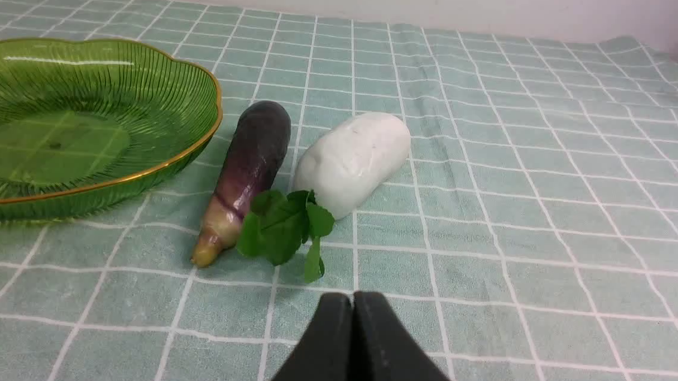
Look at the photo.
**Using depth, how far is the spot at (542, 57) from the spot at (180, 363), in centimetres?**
roughly 61 cm

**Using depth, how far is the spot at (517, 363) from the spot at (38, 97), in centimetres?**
roughly 42 cm

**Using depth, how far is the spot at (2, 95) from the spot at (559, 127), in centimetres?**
roughly 50 cm

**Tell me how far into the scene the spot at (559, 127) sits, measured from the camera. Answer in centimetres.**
Maybe 53 cm.

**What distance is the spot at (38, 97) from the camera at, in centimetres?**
About 46 cm.

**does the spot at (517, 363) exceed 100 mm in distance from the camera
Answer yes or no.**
yes

